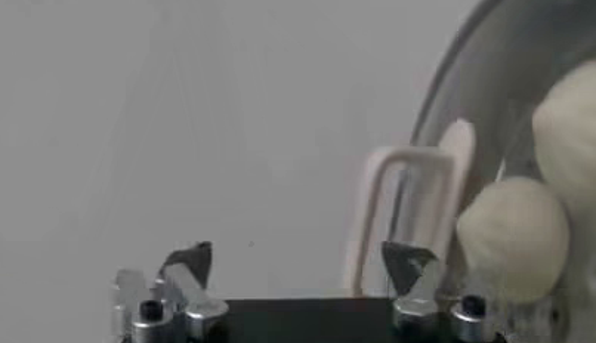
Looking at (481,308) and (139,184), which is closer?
(481,308)

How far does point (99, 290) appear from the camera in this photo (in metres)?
0.52

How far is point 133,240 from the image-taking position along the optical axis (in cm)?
51.8

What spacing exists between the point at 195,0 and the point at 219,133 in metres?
0.14

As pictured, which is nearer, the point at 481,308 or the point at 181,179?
the point at 481,308

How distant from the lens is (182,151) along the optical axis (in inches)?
20.16

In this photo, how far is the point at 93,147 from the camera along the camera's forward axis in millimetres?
504

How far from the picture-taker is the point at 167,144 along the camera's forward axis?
51.0 cm

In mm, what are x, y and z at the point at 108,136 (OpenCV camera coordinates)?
(-201, -37, 504)

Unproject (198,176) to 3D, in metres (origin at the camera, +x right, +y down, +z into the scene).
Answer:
(-0.106, 0.005, 0.516)

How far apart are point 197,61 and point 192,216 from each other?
16.5cm

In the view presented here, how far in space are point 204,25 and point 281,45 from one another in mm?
84

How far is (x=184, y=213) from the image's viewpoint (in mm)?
519

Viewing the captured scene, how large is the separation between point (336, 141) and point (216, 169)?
132mm

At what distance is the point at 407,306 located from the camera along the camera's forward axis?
0.17m

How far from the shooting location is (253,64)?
20.02 inches

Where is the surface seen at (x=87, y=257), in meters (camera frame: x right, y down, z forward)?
(-0.226, 0.093, 0.516)

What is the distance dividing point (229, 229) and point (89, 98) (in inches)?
8.05

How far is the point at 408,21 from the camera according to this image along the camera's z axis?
0.52 m

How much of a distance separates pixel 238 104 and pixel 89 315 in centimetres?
28.0
